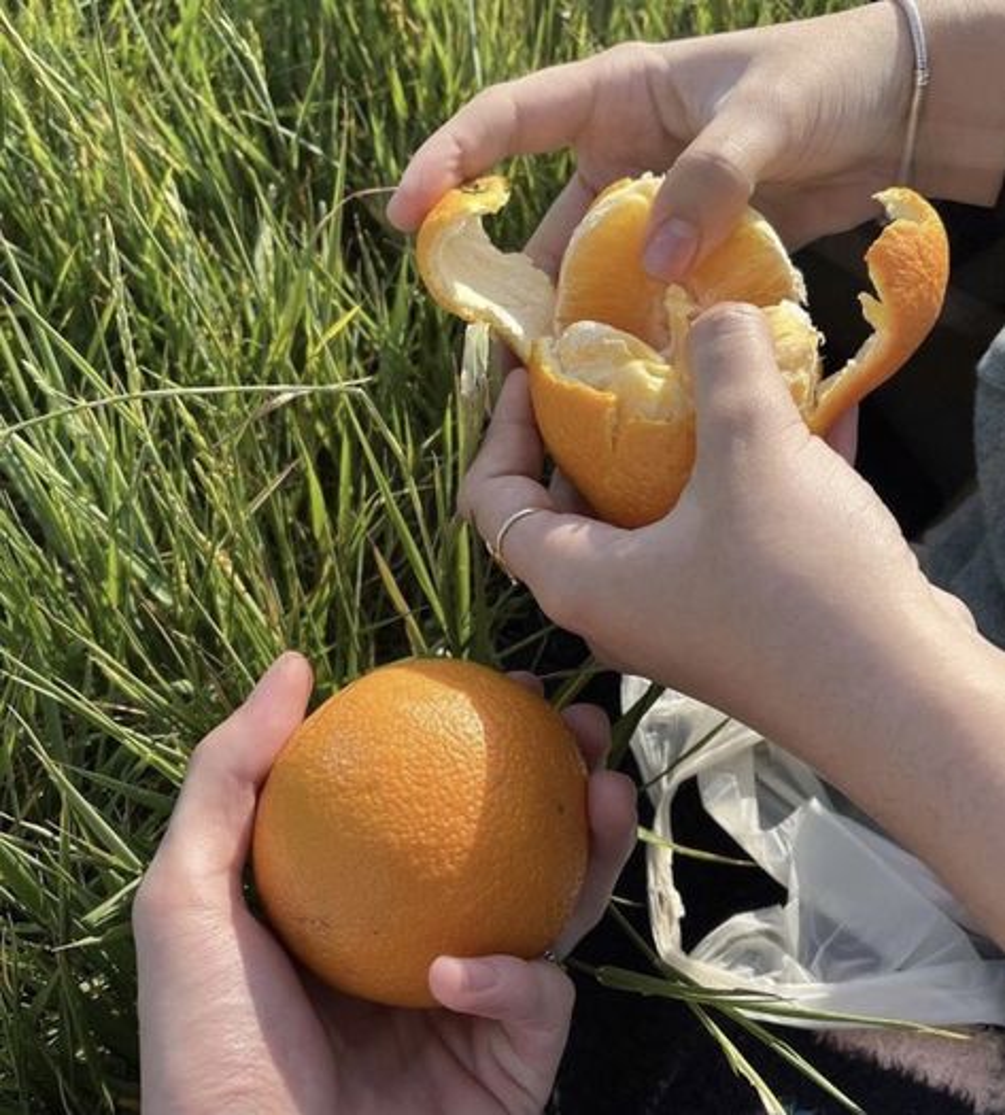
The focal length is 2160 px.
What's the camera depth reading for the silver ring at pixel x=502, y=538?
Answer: about 54.2 cm
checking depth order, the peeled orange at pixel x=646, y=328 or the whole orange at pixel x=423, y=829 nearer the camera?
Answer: the whole orange
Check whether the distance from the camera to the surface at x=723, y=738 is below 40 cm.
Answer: no
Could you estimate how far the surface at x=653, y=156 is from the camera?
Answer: about 64.7 cm
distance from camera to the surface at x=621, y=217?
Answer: about 56.3 cm
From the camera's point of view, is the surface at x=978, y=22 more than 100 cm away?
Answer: no
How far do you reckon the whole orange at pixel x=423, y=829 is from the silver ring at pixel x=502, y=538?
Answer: about 8.7 cm
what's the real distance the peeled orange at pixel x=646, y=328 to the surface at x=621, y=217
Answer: about 3.1 cm
